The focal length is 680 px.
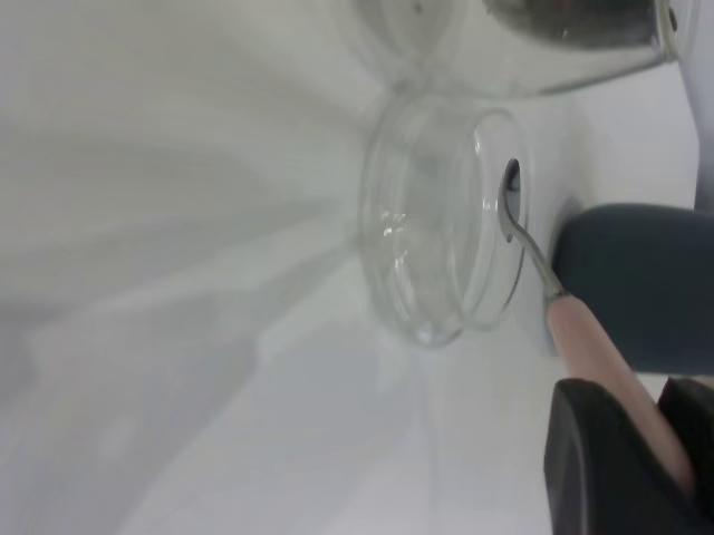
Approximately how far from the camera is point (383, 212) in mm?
216

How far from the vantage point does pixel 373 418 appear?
0.734 feet

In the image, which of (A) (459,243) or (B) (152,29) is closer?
(B) (152,29)

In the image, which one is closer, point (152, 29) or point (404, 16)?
point (152, 29)

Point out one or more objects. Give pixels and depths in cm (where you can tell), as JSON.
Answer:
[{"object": "pink handle", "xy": [585, 340]}, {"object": "lid", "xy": [436, 240], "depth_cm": 24.9}]

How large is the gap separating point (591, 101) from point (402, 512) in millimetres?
269

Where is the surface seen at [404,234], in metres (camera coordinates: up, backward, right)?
(0.014, -0.228, 0.013)

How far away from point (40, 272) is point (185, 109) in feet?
0.15

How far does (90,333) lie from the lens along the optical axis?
0.430 feet

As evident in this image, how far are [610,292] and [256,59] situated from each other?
237 millimetres

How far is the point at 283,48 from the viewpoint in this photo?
0.17 meters

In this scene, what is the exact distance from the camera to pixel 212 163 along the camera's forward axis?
154 mm

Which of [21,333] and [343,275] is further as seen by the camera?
[343,275]

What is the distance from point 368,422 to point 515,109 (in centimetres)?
16.0

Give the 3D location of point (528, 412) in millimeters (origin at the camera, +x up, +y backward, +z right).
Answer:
(-71, -354, 84)

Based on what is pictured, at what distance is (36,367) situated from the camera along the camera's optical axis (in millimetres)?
122

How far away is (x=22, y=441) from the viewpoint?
12.2 cm

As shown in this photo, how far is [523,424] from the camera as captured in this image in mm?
350
